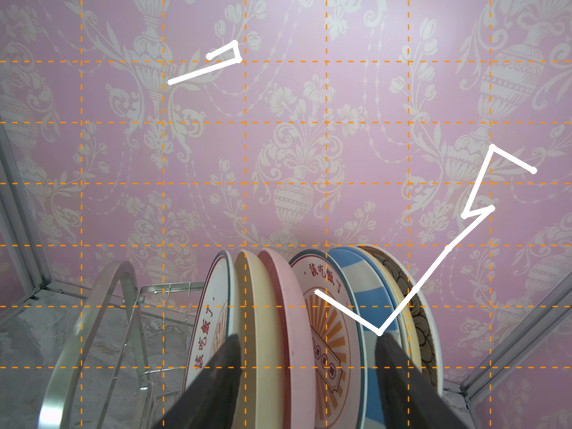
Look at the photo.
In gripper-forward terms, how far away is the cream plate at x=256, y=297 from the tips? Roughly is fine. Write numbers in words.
seven centimetres

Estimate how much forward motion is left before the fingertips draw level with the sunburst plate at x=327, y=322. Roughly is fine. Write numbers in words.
twelve centimetres

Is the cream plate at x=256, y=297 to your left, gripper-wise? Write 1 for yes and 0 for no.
1

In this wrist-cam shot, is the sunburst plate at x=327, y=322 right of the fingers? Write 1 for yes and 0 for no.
1

